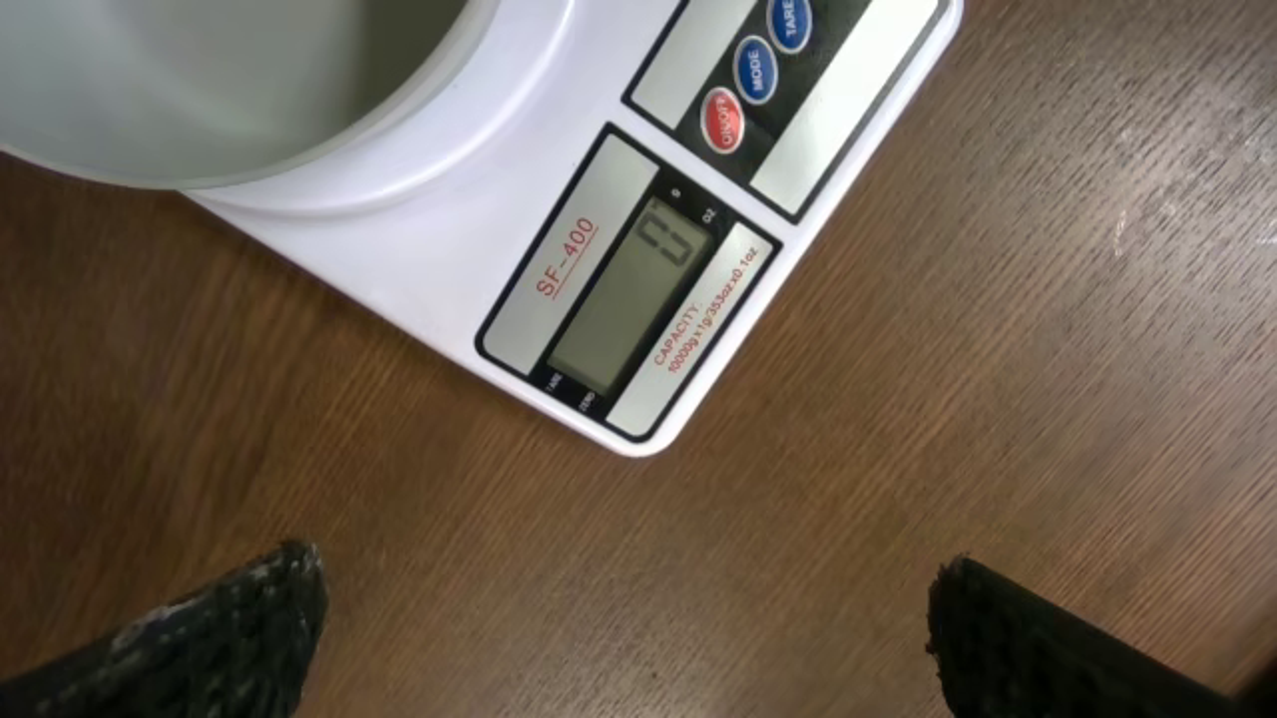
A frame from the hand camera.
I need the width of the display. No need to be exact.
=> Roughly 2 centimetres.
